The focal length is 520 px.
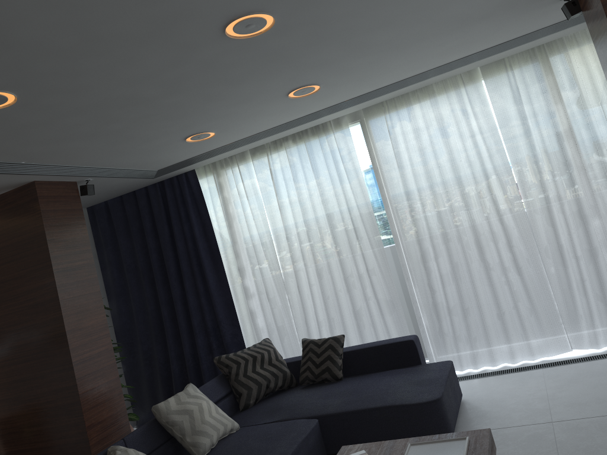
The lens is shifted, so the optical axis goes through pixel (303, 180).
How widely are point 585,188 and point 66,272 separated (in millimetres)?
4364

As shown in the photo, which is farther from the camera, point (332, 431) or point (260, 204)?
point (260, 204)

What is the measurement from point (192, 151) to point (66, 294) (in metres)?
1.61

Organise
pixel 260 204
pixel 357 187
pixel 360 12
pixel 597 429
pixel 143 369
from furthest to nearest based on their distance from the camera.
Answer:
pixel 143 369
pixel 260 204
pixel 357 187
pixel 597 429
pixel 360 12

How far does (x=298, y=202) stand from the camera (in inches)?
211

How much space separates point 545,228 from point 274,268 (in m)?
2.58

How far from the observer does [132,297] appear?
233 inches

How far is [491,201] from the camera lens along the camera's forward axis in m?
4.59

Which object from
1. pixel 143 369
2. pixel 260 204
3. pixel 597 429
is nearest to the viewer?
pixel 597 429

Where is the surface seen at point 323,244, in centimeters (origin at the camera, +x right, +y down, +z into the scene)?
(20, 63, 519)

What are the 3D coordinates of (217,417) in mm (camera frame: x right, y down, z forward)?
(-591, 1638, 3614)

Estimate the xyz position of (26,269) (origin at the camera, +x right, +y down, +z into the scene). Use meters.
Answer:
(-2.30, 0.74, 4.35)

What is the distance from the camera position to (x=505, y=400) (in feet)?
12.4

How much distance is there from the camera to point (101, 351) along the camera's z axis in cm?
445

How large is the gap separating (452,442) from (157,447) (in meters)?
1.93

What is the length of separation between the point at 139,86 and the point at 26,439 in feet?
10.8

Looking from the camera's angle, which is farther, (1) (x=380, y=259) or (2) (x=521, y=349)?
(1) (x=380, y=259)

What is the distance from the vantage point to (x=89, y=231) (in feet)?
20.1

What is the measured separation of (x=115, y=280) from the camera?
601 centimetres

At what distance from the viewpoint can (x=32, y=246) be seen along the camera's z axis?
4.33 metres

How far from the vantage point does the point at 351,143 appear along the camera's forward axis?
512 centimetres

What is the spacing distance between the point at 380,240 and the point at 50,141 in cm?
297

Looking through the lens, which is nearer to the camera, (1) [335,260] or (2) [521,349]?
(2) [521,349]
